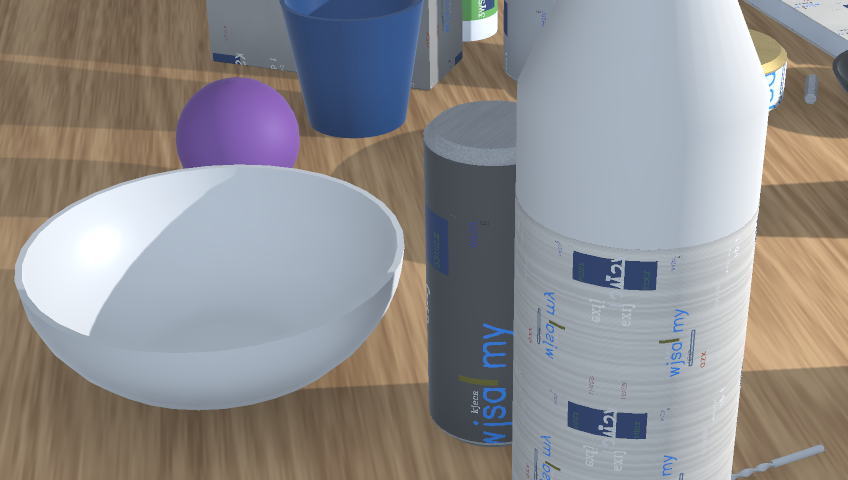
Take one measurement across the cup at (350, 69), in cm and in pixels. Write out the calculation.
Real span ≈ 6.9 cm
Edge pixels: (296, 69), (413, 69)
Span in pixels = 413 − 296 = 117 px
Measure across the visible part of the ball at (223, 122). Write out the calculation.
Real span ≈ 6.3 cm
Edge pixels: (177, 123), (296, 122)
Span in pixels = √((296 − 177)² + (123 − 122)²) = 119 px
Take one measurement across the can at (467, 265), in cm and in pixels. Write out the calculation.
Real span ≈ 13.8 cm
Edge pixels: (465, 442), (470, 102)
Span in pixels = √((470 − 465)² + (442 − 102)²) = 340 px
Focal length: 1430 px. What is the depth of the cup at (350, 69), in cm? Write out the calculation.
Distance = focal length × real span / span in pixels = 1430 × 6.9 / 117 = 84.3 cm
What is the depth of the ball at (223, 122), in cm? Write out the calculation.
Distance = focal length × real span / span in pixels = 1430 × 6.3 / 119 = 75.7 cm
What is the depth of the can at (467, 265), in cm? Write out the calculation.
Distance = focal length × real span / span in pixels = 1430 × 13.8 / 340 = 58.0 cm
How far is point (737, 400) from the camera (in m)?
0.470
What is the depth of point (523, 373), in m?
0.467
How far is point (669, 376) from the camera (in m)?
0.439
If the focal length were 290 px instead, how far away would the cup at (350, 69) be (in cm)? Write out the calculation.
Distance = focal length × real span / span in pixels = 290 × 6.9 / 117 = 17.1 cm
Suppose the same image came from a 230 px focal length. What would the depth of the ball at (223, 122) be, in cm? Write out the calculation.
Distance = focal length × real span / span in pixels = 230 × 6.3 / 119 = 12.2 cm
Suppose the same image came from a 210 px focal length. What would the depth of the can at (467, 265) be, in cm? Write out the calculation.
Distance = focal length × real span / span in pixels = 210 × 13.8 / 340 = 8.5 cm
